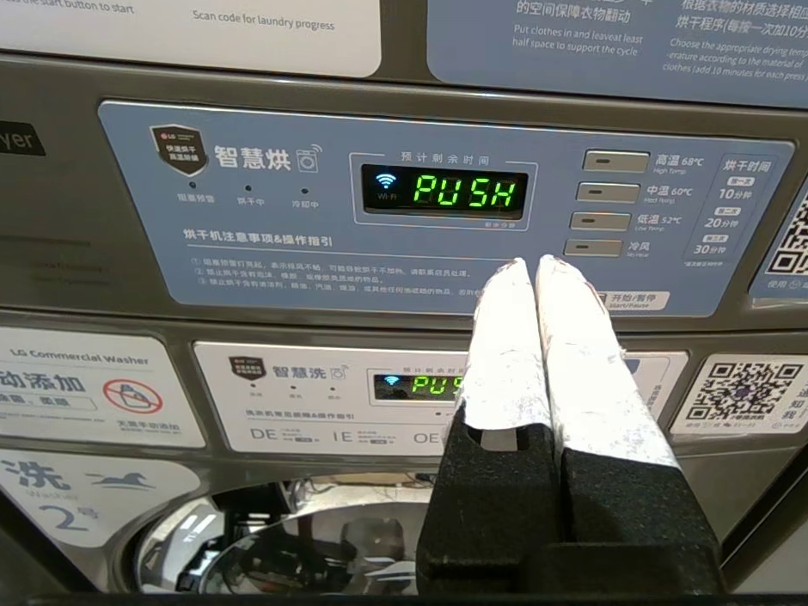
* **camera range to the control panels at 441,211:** 245 millimeters.
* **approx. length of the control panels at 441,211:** 282 millimeters.
